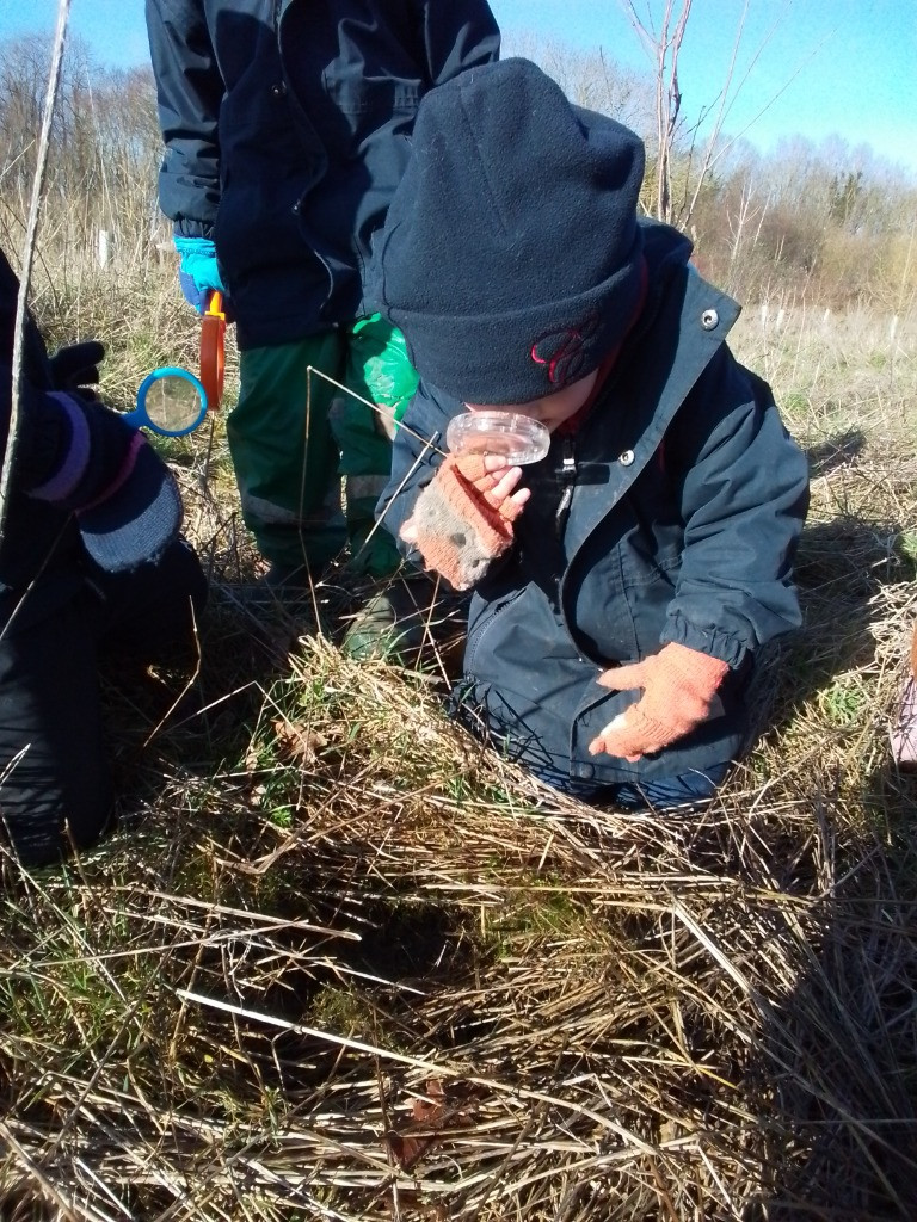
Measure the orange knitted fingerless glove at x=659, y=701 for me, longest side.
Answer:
150 millimeters.
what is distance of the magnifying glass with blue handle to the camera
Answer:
1241 millimeters.
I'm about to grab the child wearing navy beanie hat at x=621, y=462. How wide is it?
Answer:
375 millimeters.
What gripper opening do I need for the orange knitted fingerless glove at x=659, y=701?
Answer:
84 millimeters.
